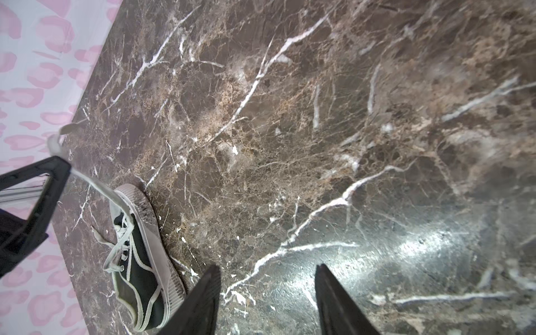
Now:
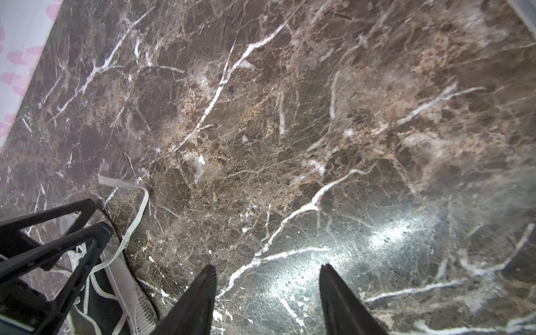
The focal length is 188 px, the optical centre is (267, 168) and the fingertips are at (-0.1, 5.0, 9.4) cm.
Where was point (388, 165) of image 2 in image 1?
[429, 163]
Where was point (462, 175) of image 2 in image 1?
[517, 177]
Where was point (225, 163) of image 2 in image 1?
[257, 154]
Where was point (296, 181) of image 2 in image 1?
[327, 175]
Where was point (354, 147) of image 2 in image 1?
[391, 143]
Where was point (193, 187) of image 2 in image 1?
[226, 175]
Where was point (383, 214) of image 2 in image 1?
[419, 214]
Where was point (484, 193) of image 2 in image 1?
out of view
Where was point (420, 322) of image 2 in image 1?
[456, 332]
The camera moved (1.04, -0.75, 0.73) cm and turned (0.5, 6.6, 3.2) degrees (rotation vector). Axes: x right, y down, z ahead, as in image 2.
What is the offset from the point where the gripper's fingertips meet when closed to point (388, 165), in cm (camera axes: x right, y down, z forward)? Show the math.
Same point in image 1: (429, 163)
Lens distortion: small
Corrected for the turn = (429, 163) rotated by (-0.5, -6.6, -3.2) degrees = (394, 157)
Shift in y = 157 - 165 = -8 px, too small to triangulate
Estimated depth ≈ 17.3 cm
Right of the camera = (x - centre x) × depth / focal length = (388 - 267) × 17.3 / 188 = 11.1 cm
Down from the camera = (y - centre y) × depth / focal length = (165 - 168) × 17.3 / 188 = -0.3 cm
From the fingertips = (right, down, depth) - fingertips = (11.1, -0.3, 17.3) - (-0.1, 5.0, 9.4) = (11.2, -5.3, 7.9) cm
Would closing now pinch that exact spot? no
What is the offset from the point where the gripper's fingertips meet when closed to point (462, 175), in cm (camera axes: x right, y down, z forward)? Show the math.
Same point in image 1: (517, 177)
Lens distortion: small
Corrected for the turn = (517, 177) rotated by (-0.5, -6.6, -3.2) degrees = (465, 166)
Shift in y = 166 - 175 = -9 px, too small to triangulate
Estimated depth ≈ 15.6 cm
Right of the camera = (x - centre x) × depth / focal length = (462 - 267) × 15.6 / 188 = 16.2 cm
Down from the camera = (y - centre y) × depth / focal length = (175 - 168) × 15.6 / 188 = 0.6 cm
From the fingertips = (right, down, depth) - fingertips = (16.2, 0.6, 15.6) - (-0.1, 5.0, 9.4) = (16.3, -4.4, 6.2) cm
Would closing now pinch that exact spot? no
